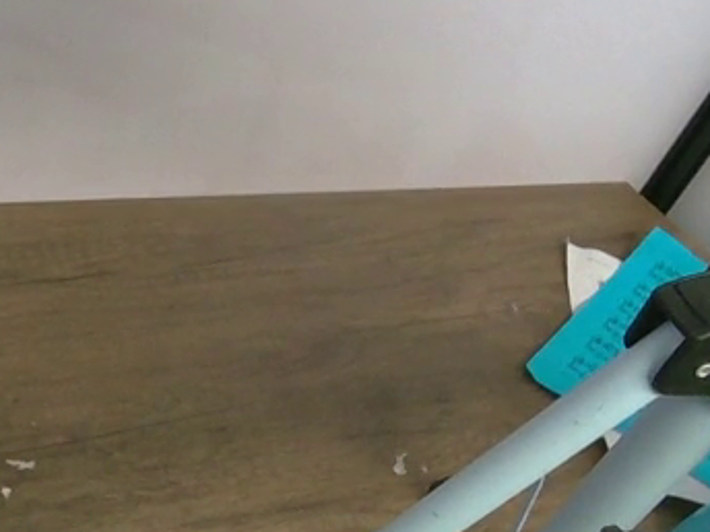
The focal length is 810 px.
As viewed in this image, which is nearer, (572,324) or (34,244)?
(34,244)

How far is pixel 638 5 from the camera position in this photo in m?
0.78

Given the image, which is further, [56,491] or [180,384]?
[180,384]

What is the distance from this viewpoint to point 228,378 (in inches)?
20.78

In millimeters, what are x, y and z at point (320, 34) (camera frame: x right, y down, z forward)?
(-27, -178, 628)

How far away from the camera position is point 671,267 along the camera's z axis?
32.29 inches

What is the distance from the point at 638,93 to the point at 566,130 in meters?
0.08

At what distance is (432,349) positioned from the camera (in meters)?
0.62

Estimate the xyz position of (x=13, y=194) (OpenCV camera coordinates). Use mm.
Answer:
(-258, -54, 587)

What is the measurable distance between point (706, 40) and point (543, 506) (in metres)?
0.55

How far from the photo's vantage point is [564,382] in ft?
2.10

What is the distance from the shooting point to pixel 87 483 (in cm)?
43.0

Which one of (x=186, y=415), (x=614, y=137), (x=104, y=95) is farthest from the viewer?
(x=614, y=137)

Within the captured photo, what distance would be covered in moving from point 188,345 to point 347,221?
0.23 meters

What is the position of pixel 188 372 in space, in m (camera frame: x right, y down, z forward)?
(-0.109, 0.070, 0.519)

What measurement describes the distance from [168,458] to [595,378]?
31.7cm

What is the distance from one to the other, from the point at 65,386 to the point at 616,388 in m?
0.36

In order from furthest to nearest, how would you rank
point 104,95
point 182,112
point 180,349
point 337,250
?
point 337,250 > point 182,112 > point 104,95 > point 180,349

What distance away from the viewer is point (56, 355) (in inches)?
19.31

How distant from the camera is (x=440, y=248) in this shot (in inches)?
28.88

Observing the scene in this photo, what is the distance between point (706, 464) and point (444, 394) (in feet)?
0.67

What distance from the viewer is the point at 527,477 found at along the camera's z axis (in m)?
0.21

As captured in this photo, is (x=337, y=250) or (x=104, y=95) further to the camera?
(x=337, y=250)
